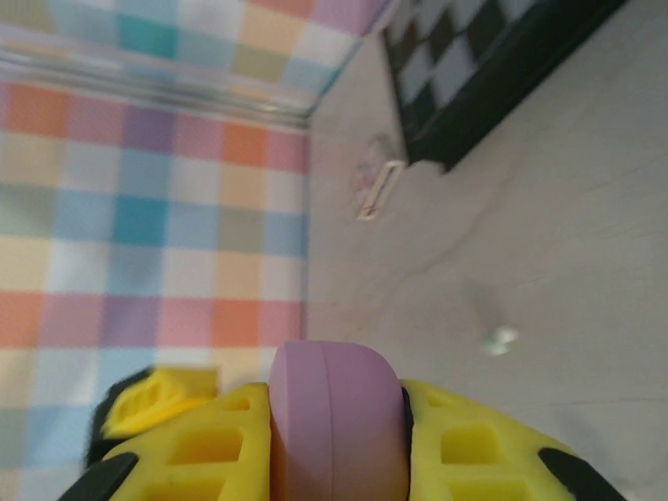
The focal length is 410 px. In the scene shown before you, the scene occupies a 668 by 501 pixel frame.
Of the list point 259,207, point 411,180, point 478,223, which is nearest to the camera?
point 478,223

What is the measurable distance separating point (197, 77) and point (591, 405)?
76.5cm

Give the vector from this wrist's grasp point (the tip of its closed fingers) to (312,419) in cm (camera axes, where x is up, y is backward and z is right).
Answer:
(0.7, 2.4, -0.4)

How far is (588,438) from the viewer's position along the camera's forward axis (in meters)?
0.238

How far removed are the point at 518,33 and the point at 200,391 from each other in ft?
0.910

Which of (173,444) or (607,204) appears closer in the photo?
(173,444)

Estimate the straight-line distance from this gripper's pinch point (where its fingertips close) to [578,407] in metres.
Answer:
0.220

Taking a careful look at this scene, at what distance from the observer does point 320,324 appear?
2.184 ft

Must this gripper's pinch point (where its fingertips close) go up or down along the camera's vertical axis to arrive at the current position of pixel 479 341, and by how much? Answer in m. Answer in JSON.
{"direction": "down", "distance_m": 0.037}

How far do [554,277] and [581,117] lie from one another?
0.102m

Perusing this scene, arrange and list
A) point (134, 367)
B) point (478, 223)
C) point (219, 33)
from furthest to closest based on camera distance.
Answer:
point (134, 367) > point (219, 33) > point (478, 223)

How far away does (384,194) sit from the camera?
0.491 m

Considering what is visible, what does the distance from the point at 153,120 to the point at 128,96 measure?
5.8cm

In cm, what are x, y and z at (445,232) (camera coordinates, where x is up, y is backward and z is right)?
(1.8, -37.9, 10.7)

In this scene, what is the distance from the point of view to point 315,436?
0.067 metres

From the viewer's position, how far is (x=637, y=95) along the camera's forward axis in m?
0.226

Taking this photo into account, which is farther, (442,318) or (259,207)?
(259,207)

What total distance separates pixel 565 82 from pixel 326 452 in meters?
0.295

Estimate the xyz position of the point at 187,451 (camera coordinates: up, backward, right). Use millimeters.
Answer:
(-32, -65, -23)

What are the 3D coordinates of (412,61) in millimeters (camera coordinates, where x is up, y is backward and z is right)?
(176, -376, 77)

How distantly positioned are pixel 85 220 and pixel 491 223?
654 millimetres

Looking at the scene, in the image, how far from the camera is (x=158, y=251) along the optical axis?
72.4cm

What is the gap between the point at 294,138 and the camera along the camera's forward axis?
2.831ft

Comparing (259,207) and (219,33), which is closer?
(219,33)

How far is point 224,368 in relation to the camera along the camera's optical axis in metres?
0.731

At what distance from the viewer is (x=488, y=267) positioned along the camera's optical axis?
1.060 feet

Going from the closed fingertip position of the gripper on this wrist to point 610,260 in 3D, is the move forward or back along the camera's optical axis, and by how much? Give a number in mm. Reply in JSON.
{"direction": "forward", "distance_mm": 141}
